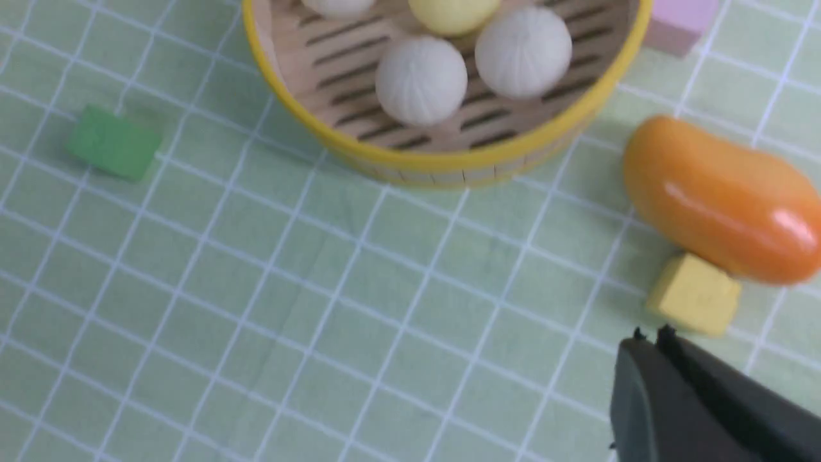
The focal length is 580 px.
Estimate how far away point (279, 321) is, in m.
0.371
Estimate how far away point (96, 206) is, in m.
0.394
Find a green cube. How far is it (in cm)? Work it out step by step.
Pixel: (112, 143)
Endpoints: (101, 170), (124, 120)
Apparent size = √((124 - 101)² + (170 - 120)²) = 55 px
Real size ≈ 3.4 cm
Depth = focal length × real size / apparent size = 580 × 3.4 / 55 = 35.9 cm
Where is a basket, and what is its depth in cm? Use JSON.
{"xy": [317, 55], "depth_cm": 35.8}
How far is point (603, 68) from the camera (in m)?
0.333
